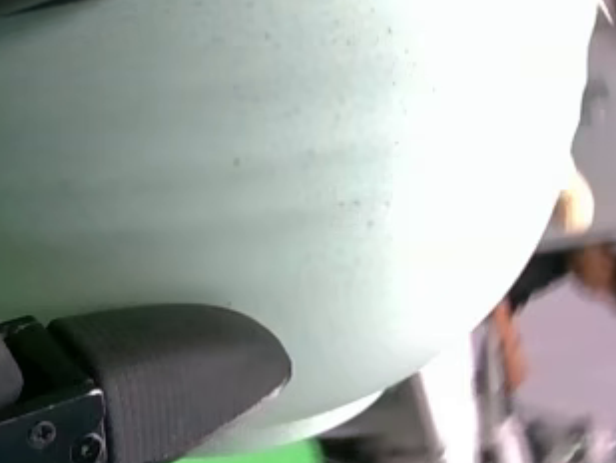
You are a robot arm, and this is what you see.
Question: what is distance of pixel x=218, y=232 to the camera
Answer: Roughly 9.3 cm from the viewpoint.

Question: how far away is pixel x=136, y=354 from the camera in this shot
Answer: Close to 8.4 cm.

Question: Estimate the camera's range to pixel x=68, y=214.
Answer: It's 8.9 cm away.

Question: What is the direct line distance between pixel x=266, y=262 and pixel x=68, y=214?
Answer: Close to 2.5 cm.

